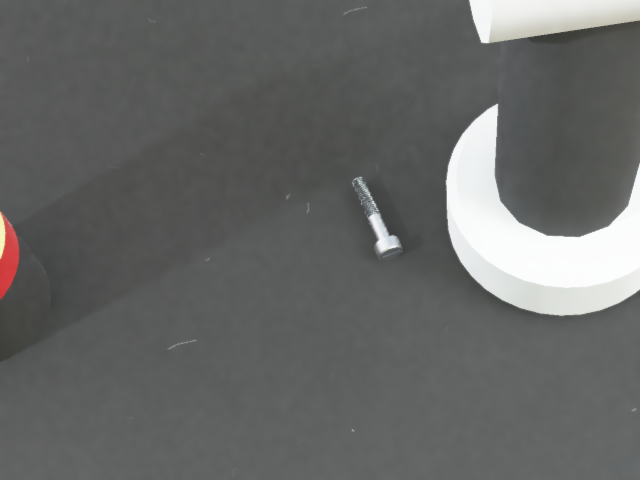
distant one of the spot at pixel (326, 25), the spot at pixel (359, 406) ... The spot at pixel (326, 25)
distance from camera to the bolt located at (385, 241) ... 18.3 in
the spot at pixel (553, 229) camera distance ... 16.7 in
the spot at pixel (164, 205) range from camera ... 19.7 in
